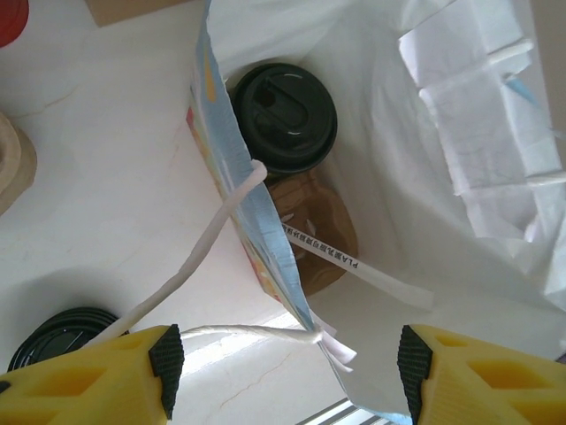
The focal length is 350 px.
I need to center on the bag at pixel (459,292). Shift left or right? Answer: right
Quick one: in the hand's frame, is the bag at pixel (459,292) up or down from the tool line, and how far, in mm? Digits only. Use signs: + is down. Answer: 84
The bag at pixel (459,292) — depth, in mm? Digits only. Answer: 243
